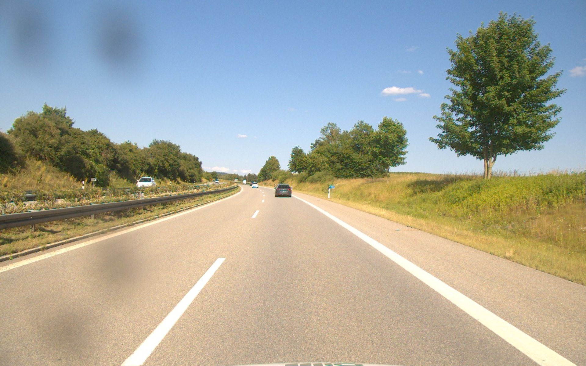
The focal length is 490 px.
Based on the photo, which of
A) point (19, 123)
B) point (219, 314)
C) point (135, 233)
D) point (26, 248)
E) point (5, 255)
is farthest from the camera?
point (19, 123)

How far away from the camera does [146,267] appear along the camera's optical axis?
9.15m

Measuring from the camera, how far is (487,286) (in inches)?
296

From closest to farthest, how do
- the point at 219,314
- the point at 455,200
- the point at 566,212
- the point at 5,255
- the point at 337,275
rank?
1. the point at 219,314
2. the point at 337,275
3. the point at 5,255
4. the point at 566,212
5. the point at 455,200

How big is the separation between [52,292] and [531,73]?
29129mm

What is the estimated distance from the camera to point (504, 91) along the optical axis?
2607 cm

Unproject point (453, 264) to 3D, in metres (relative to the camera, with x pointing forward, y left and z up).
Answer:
(9.55, -3.01, -1.57)

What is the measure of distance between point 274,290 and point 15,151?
4764 centimetres

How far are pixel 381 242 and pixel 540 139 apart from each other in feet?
72.8

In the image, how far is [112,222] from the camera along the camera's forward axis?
17.1m

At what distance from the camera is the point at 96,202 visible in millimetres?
16622

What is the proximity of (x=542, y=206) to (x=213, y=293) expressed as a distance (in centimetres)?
1623

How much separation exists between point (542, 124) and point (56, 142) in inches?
1896

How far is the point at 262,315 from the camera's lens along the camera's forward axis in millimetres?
5856

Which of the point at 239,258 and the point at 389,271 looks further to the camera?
the point at 239,258

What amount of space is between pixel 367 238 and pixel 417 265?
450 cm

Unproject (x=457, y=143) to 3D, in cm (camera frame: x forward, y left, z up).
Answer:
(3141, -1020, 223)

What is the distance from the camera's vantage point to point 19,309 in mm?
6095

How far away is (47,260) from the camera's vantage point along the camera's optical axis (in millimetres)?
9859

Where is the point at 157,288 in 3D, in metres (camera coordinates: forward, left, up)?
(7.35, 2.09, -1.54)

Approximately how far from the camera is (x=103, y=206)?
52.8ft

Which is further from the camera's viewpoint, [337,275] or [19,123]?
[19,123]

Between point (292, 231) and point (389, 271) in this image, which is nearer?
point (389, 271)
